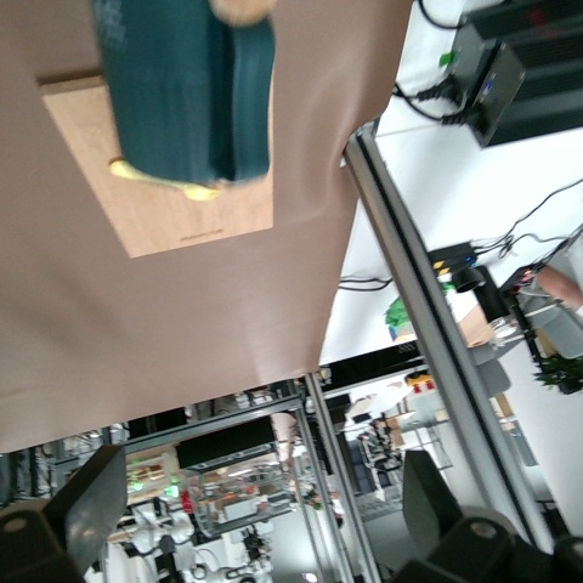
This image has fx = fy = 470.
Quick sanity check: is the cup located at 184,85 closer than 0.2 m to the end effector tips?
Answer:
Yep.
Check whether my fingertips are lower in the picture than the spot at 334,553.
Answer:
Nope.
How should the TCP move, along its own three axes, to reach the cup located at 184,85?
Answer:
Left by 0.037 m, up by 0.148 m and forward by 0.046 m.
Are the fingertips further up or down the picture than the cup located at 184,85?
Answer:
Down.
